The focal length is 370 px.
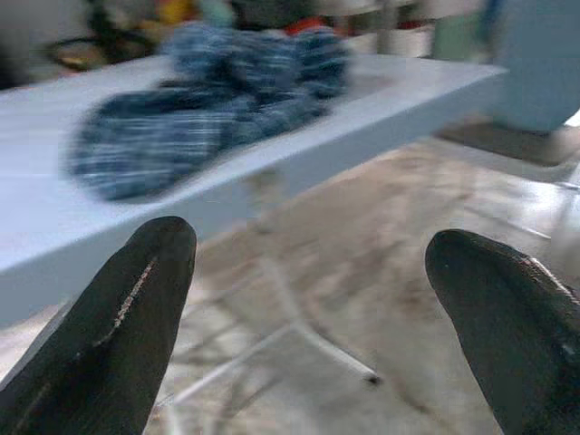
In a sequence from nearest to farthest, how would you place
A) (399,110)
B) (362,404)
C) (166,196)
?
(166,196)
(399,110)
(362,404)

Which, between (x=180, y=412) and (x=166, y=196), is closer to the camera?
(x=166, y=196)

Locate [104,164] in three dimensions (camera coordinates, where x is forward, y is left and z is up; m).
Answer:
(0.298, 0.153, 0.043)

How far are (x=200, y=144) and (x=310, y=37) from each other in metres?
0.199

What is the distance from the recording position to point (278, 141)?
35.3 centimetres

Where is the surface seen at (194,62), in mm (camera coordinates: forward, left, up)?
(364, 98, 152)

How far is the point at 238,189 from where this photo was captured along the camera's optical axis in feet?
1.049

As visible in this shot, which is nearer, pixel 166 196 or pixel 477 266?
pixel 477 266

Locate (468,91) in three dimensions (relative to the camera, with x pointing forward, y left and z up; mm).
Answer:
(453, -216, 155)

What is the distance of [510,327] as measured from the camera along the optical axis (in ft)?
0.225

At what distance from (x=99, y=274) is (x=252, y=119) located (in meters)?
0.320

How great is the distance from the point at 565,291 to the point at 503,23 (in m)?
1.225

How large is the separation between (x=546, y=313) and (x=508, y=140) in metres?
1.053

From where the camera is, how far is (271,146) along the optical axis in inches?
13.66

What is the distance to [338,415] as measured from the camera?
842 millimetres

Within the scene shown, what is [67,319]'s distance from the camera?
0.199 ft

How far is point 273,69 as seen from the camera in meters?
0.397

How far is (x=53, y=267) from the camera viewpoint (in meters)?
0.263

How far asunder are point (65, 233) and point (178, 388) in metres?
0.814

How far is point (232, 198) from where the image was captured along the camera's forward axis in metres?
0.320

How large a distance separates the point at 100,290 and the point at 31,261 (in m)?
0.241

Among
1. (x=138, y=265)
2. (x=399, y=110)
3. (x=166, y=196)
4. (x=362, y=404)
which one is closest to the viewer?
(x=138, y=265)

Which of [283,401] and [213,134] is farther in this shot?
[283,401]
